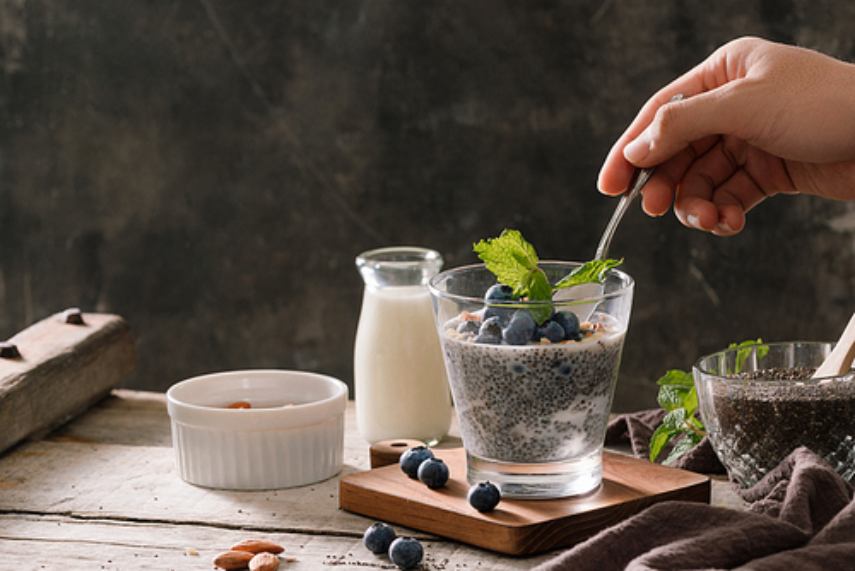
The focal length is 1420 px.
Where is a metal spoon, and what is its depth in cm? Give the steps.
Location: (607, 241)
Edges: (573, 311), (679, 94)
Span in the image = √((679 - 573)² + (311 - 94)²) = 242 px
True span ≈ 12.0 cm
Distance = focal length · true span / span in the image = 1420 · 12.0 / 242 = 70.4 cm
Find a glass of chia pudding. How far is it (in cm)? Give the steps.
Location: (532, 376)
Edges: (539, 264), (549, 496)
Span in the image = √((549 - 539)² + (496 - 264)²) = 232 px
True span ≈ 9.7 cm
Distance = focal length · true span / span in the image = 1420 · 9.7 / 232 = 59.4 cm
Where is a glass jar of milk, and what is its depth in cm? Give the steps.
Location: (399, 349)
Edges: (395, 248), (404, 438)
Span in the image = √((404 - 395)² + (438 - 248)²) = 190 px
True span ≈ 9.8 cm
Distance = focal length · true span / span in the image = 1420 · 9.8 / 190 = 73.2 cm
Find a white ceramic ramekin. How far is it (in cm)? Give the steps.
Location: (257, 431)
Edges: (173, 431), (342, 426)
Span in the image = √((342 - 173)² + (431 - 426)²) = 169 px
True span ≈ 7.8 cm
Distance = focal length · true span / span in the image = 1420 · 7.8 / 169 = 65.5 cm
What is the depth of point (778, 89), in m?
0.672
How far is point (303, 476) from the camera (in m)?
0.659
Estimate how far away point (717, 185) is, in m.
0.788
